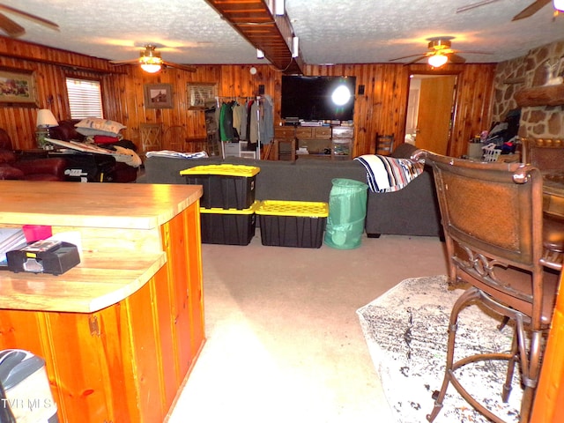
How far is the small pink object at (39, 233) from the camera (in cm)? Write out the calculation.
Edge pixels: (24, 235), (51, 228)
True size ≈ 9.7 cm
Size in the image = √((51 - 24)² + (235 - 228)²) = 28 px
Focal length ≈ 350 px
Distance from the camera = focal length · true size / size in the image = 350 · 9.7 / 28 = 121.2 cm
